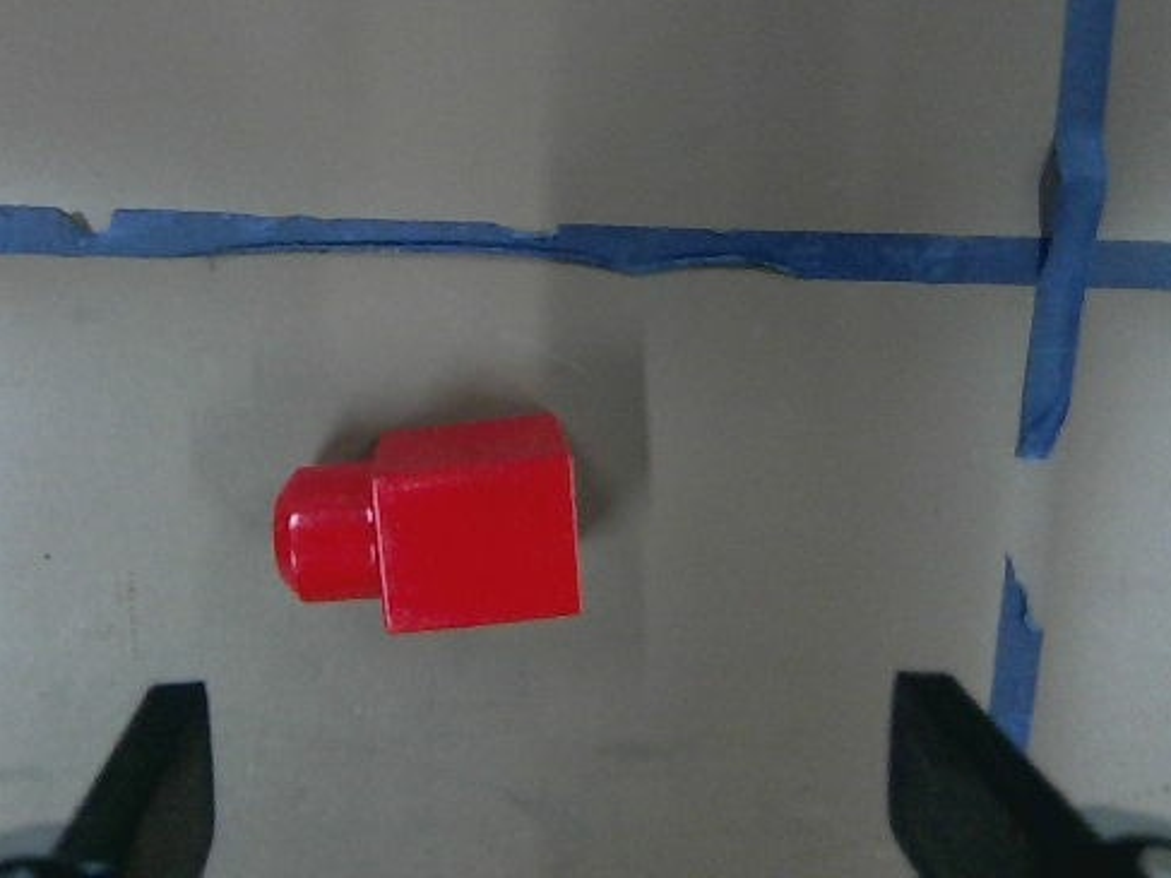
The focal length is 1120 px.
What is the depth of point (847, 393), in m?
0.23
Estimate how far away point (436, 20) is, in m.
0.22
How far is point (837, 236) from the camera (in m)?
0.23
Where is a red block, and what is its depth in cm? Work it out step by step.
Position in the image: (453, 528)
Edge pixels: (277, 546), (576, 512)
Apparent span = √((576 − 277)² + (546 − 512)²) = 301 px
Actual span ≈ 5.6 cm
Distance from the camera = focal length × actual span / apparent span = 1120 × 5.6 / 301 = 20.8 cm
